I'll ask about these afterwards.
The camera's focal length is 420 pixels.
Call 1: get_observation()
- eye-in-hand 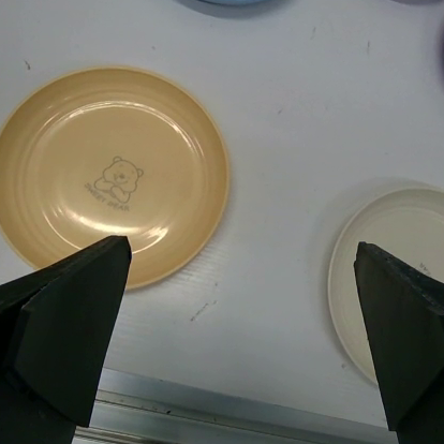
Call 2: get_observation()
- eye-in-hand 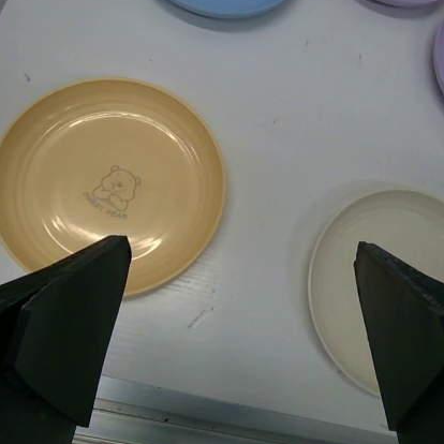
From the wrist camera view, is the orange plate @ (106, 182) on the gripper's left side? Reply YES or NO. YES
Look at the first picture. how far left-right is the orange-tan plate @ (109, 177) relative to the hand 0.126 m left
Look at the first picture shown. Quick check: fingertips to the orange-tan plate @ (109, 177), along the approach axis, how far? 0.172 m
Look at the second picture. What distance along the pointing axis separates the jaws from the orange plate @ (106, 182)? 0.172 m
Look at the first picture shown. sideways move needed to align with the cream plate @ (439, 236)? 0.191 m right
